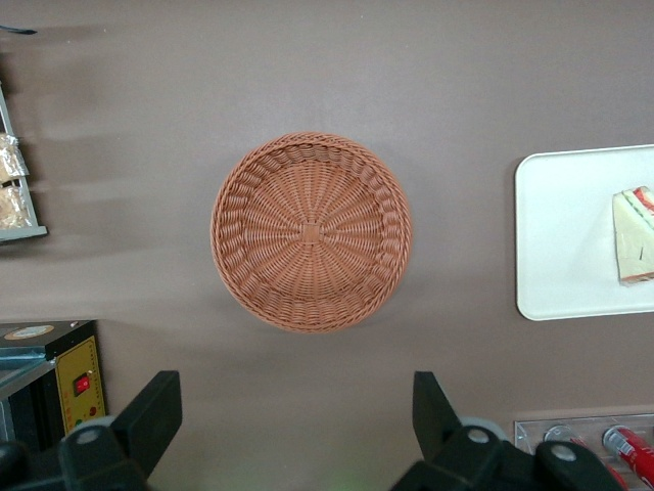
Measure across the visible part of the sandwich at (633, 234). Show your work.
Real size ~ 15.0 cm
Opposite edges: (633, 188), (633, 283)
Size in the image = 283 - 188 = 95 px
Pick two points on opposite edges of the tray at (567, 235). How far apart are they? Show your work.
Real size ~ 26.3 cm
Opposite edges: (584, 150), (584, 316)
Size in the image = 316 - 150 = 166 px
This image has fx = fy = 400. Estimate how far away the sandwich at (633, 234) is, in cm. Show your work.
Distance = focal length * real size / size in the image = 400 * 15.0 / 95 = 63.2 cm
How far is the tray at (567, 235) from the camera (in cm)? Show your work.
Distance = focal length * real size / size in the image = 400 * 26.3 / 166 = 63.4 cm
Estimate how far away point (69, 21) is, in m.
0.59
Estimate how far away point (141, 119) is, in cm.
60.5
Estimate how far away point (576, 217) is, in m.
0.62
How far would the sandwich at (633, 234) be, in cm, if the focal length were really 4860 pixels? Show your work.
Distance = focal length * real size / size in the image = 4860 * 15.0 / 95 = 767.4 cm
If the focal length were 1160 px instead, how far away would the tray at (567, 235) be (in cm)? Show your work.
Distance = focal length * real size / size in the image = 1160 * 26.3 / 166 = 183.8 cm
